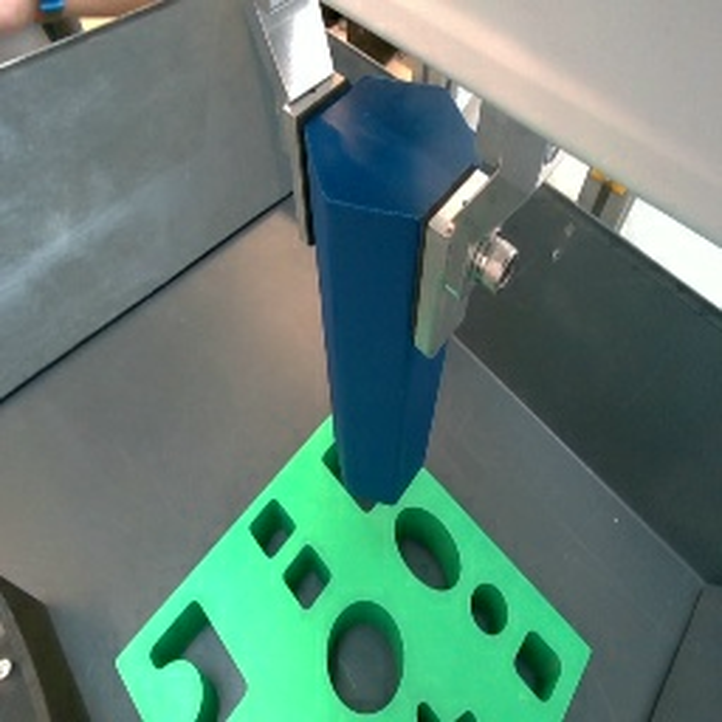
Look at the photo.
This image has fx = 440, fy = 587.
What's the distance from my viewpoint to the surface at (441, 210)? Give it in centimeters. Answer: 11.5 cm
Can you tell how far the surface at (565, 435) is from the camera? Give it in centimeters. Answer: 42.2 cm
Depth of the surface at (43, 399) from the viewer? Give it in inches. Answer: 17.2 in
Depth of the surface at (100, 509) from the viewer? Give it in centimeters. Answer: 38.7 cm
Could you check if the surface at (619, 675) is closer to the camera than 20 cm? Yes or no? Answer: no
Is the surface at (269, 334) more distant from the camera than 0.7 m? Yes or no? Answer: no
